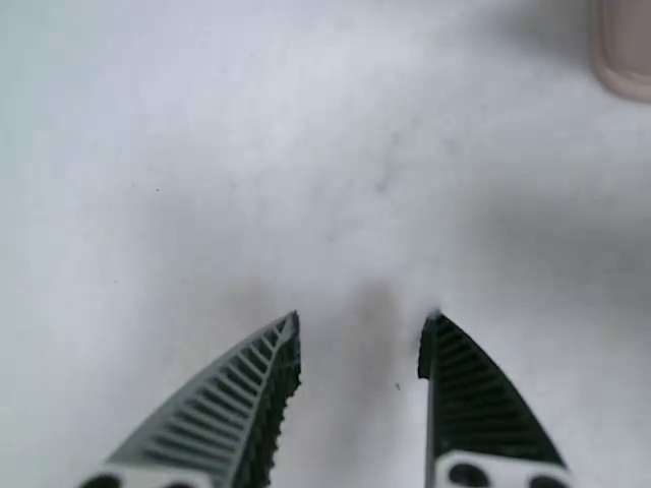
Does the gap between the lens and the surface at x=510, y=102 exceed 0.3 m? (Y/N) N.
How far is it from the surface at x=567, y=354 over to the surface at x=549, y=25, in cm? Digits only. 10.1
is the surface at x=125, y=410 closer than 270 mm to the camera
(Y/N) Y.
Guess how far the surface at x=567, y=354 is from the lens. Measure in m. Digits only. 0.124
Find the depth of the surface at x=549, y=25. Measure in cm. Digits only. 14.5
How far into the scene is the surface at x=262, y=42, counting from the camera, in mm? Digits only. 180
